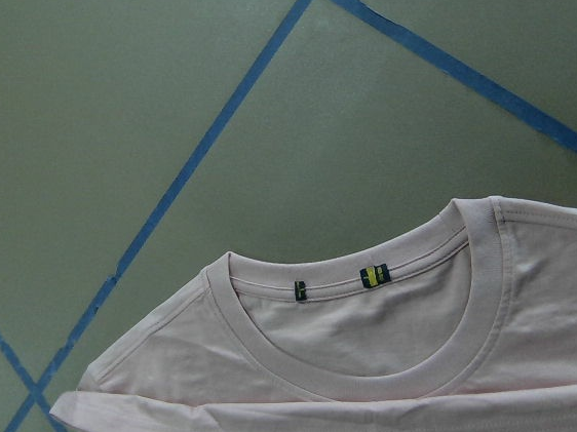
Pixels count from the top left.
Question: Depth to pixel (x=526, y=193), please.
a) 26 centimetres
b) 16 centimetres
Answer: a

Question: Is the gap between the camera and pixel (x=391, y=133) smaller than 50 centimetres?
a) Yes
b) No
Answer: a

Question: How far away does pixel (x=308, y=399) sit from the point where this was shot?
a) 30 centimetres
b) 42 centimetres
c) 15 centimetres
d) 22 centimetres
Answer: a

